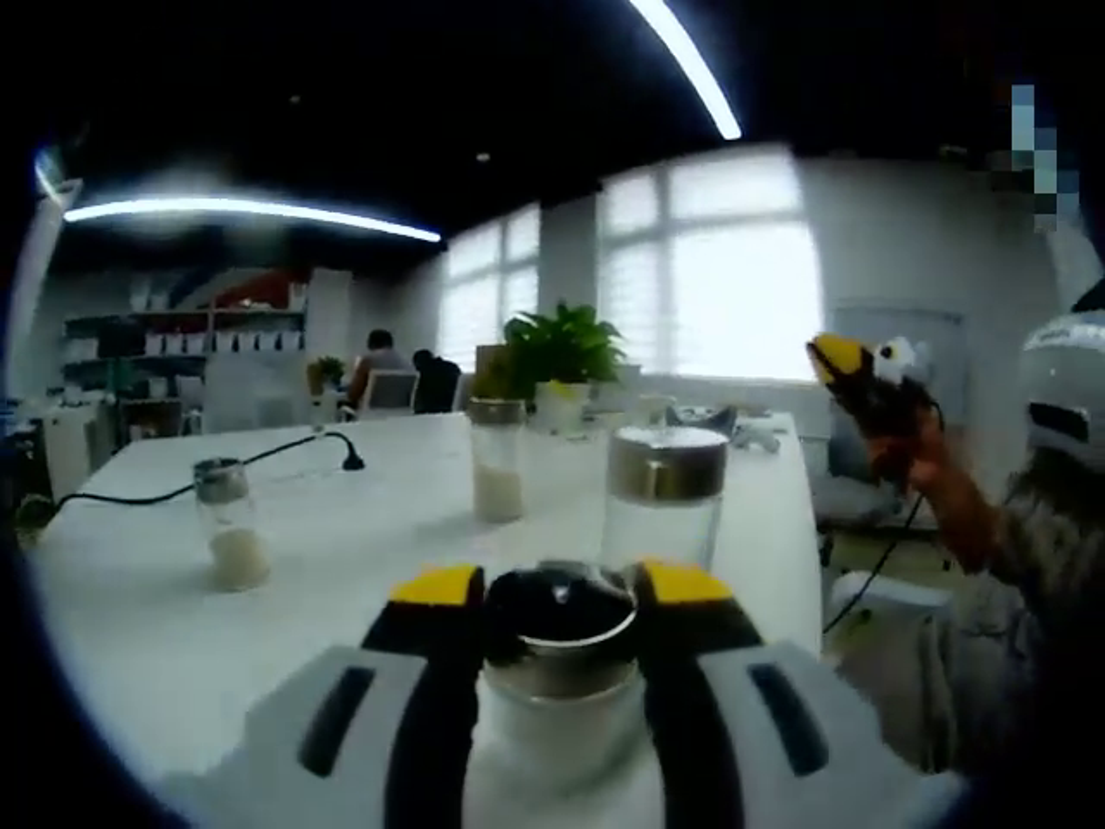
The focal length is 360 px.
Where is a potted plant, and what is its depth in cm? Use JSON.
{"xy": [565, 353], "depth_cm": 103.1}
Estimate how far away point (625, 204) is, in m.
2.616
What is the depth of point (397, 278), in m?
4.864
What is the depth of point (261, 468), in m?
0.436
